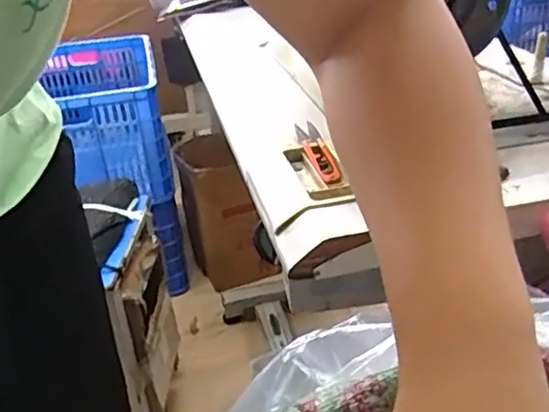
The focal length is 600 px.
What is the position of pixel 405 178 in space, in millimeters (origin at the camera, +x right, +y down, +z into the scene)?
(62, -13, 278)

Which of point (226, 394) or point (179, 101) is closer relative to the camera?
point (226, 394)

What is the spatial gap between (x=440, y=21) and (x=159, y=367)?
0.98m

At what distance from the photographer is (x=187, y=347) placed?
4.625ft

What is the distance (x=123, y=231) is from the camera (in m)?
1.09

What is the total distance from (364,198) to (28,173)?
0.33 metres

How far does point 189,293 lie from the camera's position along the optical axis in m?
1.54

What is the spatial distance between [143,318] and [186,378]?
1.194 feet

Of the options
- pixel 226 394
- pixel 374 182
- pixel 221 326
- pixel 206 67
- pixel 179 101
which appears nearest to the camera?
pixel 374 182

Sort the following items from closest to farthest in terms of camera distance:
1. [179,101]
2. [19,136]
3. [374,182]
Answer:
[374,182]
[19,136]
[179,101]

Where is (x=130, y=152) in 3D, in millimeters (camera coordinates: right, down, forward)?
(-324, -121, 1362)

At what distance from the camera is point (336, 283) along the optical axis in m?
0.66

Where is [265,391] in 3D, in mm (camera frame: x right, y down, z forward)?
(-7, 146, 470)

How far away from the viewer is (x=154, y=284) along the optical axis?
1138mm

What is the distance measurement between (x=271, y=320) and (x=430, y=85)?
3.776ft

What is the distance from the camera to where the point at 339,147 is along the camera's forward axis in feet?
1.07

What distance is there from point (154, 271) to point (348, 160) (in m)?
0.91

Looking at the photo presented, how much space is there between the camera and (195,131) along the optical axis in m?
2.23

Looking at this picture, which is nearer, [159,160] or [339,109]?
[339,109]

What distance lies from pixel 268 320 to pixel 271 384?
0.94 metres

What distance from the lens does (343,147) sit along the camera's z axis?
0.32 meters

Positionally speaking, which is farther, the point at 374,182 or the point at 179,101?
the point at 179,101

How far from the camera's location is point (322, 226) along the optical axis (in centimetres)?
52.6
